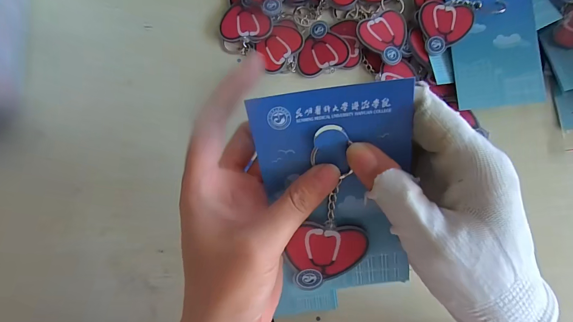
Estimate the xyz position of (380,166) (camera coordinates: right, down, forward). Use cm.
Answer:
(4.6, 0.3, 14.5)

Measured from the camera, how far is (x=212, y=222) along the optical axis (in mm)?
147

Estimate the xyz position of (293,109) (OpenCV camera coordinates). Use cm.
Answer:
(0.3, -2.6, 14.7)

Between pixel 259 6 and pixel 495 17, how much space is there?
23.3 cm

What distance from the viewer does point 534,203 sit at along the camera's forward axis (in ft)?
0.975

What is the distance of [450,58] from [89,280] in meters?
0.402

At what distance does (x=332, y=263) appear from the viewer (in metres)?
0.184

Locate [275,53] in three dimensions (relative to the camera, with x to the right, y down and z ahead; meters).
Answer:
(-0.011, -0.106, 0.293)

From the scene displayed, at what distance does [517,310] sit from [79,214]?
0.312m

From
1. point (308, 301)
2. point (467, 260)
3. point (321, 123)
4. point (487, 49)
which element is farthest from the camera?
point (487, 49)

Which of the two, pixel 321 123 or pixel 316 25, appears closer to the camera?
pixel 321 123

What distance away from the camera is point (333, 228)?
6.78 inches

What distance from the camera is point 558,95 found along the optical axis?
306 millimetres

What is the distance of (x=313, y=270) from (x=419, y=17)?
0.267m

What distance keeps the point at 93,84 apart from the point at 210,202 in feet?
1.044

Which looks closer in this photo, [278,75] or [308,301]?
[308,301]

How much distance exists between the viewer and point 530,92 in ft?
0.941

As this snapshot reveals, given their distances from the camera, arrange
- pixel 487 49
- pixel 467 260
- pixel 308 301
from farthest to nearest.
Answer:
pixel 487 49 > pixel 308 301 > pixel 467 260

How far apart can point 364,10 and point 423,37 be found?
0.067m

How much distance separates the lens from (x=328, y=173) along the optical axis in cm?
15.4

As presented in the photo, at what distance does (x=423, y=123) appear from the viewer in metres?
0.136

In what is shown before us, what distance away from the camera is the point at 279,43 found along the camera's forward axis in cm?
29.3

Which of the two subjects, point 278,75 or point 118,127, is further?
point 118,127
